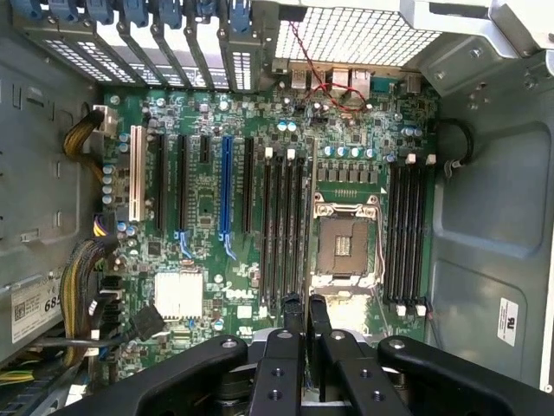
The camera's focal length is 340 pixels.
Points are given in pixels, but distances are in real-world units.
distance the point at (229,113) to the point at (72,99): 13.1 cm
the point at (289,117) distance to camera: 32.5 cm
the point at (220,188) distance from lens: 32.4 cm
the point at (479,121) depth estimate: 27.6 cm
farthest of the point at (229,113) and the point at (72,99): the point at (229,113)
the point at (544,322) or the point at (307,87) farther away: the point at (307,87)
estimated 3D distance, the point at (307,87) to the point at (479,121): 14.9 cm
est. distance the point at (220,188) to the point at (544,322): 26.2 cm
